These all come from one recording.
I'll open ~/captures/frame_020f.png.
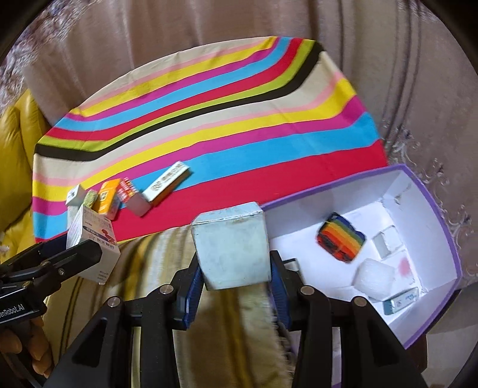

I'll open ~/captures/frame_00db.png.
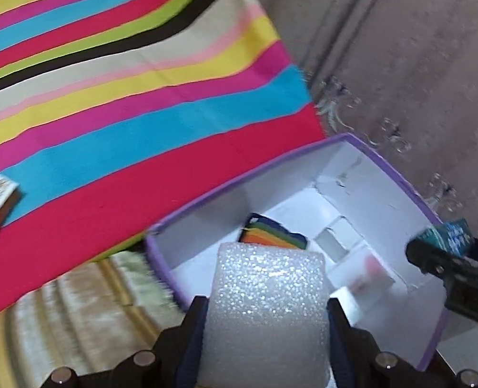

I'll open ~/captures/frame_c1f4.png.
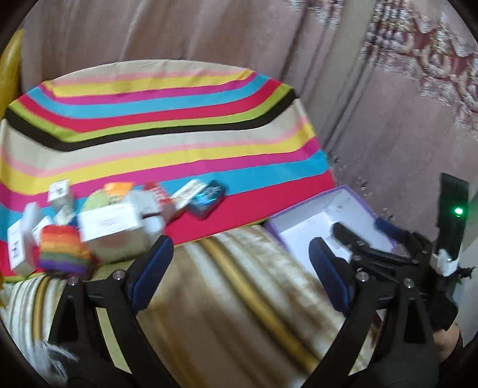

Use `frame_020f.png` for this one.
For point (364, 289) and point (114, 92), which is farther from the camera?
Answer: Point (114, 92)
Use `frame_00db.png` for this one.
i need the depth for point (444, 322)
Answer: ~22.8 centimeters
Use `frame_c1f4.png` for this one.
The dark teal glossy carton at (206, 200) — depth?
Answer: ~28.8 centimeters
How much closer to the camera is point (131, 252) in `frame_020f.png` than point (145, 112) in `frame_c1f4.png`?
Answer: 32.0 centimeters
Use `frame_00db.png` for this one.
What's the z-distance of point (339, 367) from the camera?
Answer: ~7.8 centimeters
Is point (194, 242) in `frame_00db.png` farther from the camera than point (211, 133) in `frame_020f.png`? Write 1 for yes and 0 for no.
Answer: 0
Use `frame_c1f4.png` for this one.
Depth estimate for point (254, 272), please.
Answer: ~20.2 centimeters
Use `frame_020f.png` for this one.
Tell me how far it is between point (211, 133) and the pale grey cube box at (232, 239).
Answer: ~30.0 centimeters
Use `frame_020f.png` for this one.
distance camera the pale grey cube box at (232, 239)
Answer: ~9.4 centimeters
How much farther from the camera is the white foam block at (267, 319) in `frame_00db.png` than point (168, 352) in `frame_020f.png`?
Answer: 6.5 centimeters
